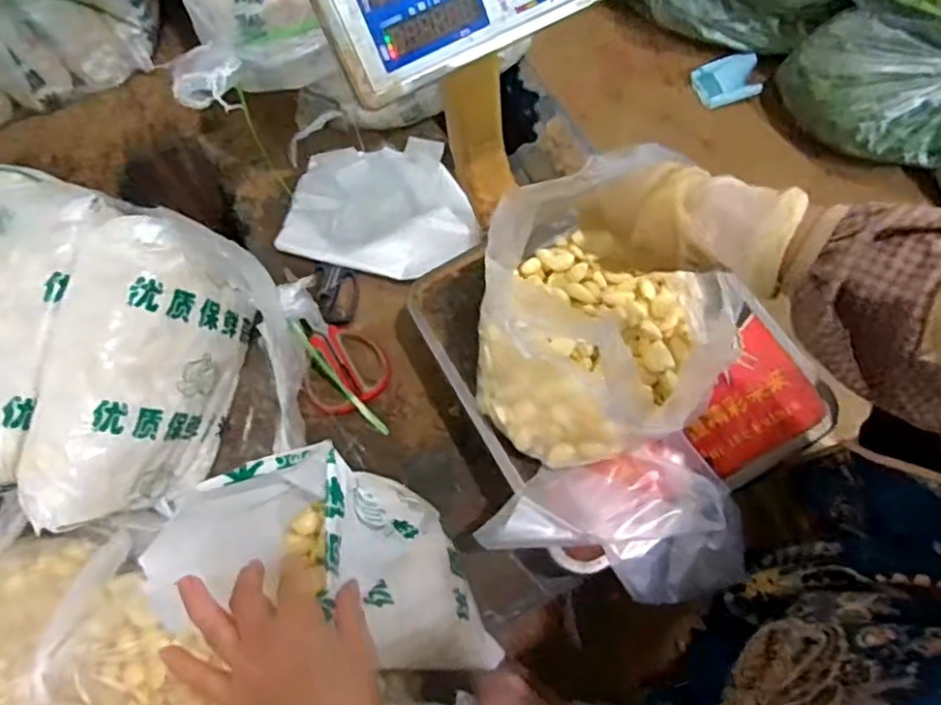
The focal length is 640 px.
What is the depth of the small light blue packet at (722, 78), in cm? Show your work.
Edges: (690, 82), (757, 61)
Actual size ≈ 10.8 cm
Apparent size = √((757 - 690)² + (82 - 61)²) = 70 px
Distance = focal length × actual size / apparent size = 640 × 10.8 / 70 = 98.7 cm
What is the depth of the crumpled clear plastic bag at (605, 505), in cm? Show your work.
Edges: (484, 548), (726, 486)
Actual size ≈ 21.6 cm
Apparent size = √((726 - 484)² + (548 - 486)²) = 250 px
Distance = focal length × actual size / apparent size = 640 × 21.6 / 250 = 55.3 cm
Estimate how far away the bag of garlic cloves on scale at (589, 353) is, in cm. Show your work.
Edges: (605, 154), (605, 458)
Actual size ≈ 26.3 cm
Apparent size = 458 - 154 = 304 px
Distance = focal length × actual size / apparent size = 640 × 26.3 / 304 = 55.4 cm
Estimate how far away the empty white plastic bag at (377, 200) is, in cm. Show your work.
Edges: (275, 239), (481, 239)
Actual size ≈ 25.5 cm
Apparent size = 481 - 275 = 206 px
Distance = focal length × actual size / apparent size = 640 × 25.5 / 206 = 79.2 cm
